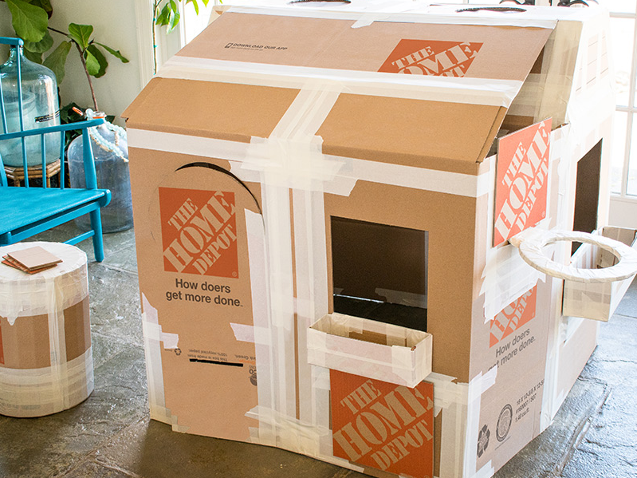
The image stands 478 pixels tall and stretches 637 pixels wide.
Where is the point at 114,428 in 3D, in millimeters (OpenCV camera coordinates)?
(-540, 502, 2058)

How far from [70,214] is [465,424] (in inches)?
71.4

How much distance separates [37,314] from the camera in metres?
2.01

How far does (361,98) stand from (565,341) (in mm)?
874

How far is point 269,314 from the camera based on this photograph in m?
1.81

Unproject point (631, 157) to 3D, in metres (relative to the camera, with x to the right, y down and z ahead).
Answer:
(1.21, -0.32, 3.02)

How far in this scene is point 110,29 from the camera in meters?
3.97

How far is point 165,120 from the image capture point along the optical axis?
1790 mm

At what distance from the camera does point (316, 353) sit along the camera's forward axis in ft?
5.59

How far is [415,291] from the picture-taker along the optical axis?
239cm

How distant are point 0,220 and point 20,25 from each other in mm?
1539

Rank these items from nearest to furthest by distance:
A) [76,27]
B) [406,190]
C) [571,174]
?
[406,190] < [571,174] < [76,27]

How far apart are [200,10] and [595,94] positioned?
2452 mm

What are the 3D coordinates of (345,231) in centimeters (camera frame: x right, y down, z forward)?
(8, -2, 238)

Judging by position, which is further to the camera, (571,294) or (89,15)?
(89,15)

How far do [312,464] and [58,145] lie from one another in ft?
8.13

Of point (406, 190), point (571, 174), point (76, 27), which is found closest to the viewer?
point (406, 190)

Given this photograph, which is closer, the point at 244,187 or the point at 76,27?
the point at 244,187

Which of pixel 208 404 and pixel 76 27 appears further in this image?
pixel 76 27

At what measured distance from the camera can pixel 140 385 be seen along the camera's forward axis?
2277 mm

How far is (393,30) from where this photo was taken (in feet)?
6.02

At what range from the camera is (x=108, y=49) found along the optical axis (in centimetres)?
383

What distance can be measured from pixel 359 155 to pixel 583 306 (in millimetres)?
718
